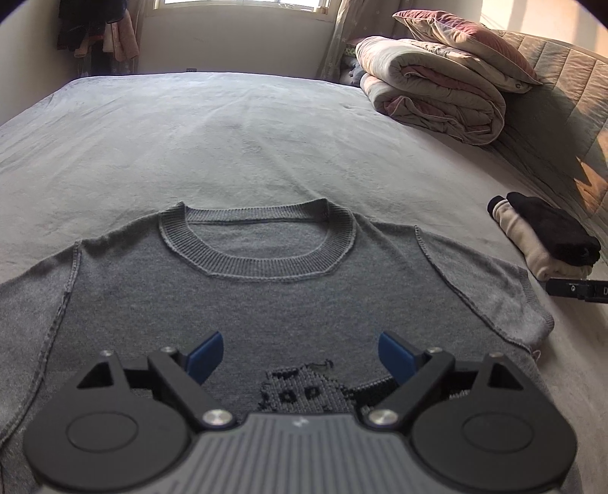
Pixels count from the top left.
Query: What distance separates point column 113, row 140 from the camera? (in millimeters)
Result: roughly 395 millimeters
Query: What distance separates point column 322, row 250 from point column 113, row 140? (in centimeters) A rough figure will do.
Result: roughly 44 centimeters
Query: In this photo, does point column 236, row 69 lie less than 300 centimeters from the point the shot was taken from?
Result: yes
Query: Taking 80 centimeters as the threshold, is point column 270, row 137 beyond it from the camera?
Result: no
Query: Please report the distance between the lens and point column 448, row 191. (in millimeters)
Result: roughly 439 millimeters
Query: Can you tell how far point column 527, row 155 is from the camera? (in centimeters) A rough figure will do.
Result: roughly 70 centimeters
